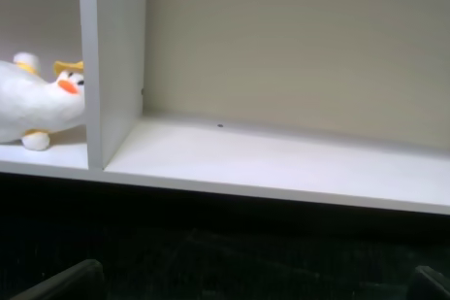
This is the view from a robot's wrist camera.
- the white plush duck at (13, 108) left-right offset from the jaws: 21.8 cm left.
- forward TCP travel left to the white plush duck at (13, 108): 19.3 cm.
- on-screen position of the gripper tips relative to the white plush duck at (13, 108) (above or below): Below.
